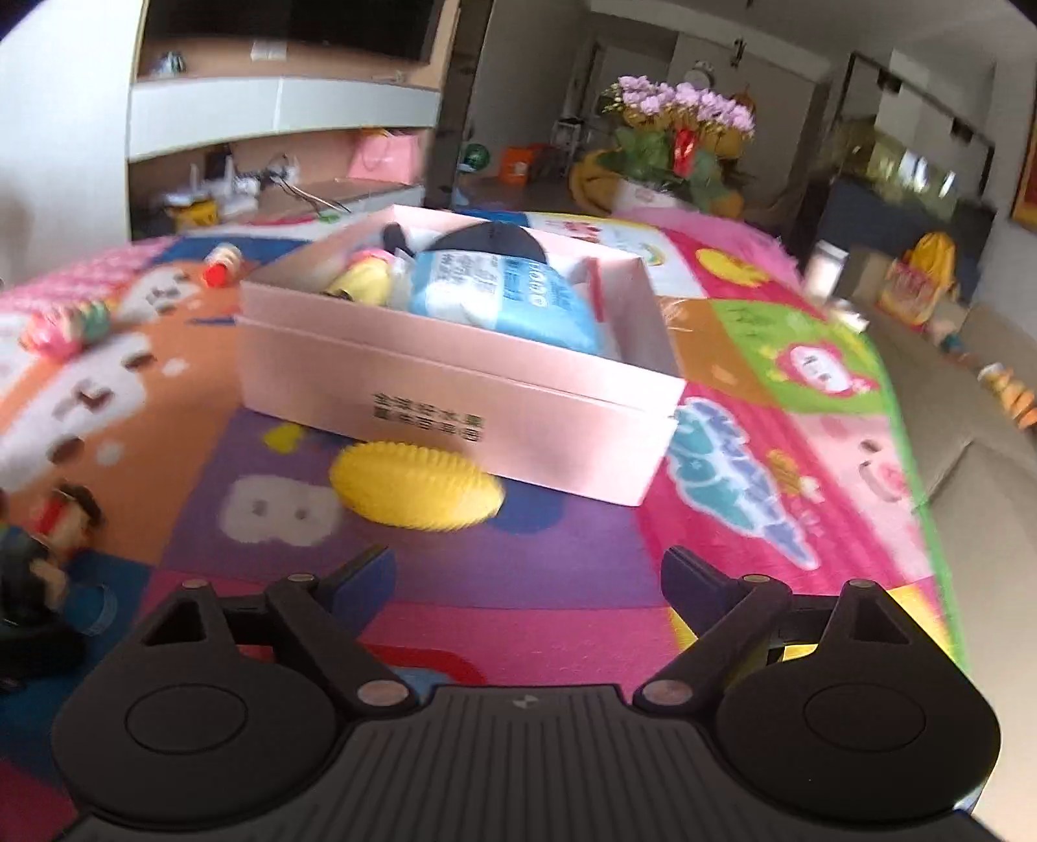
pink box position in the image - [454, 396]
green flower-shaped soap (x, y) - no green flower-shaped soap in view
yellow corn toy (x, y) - [415, 486]
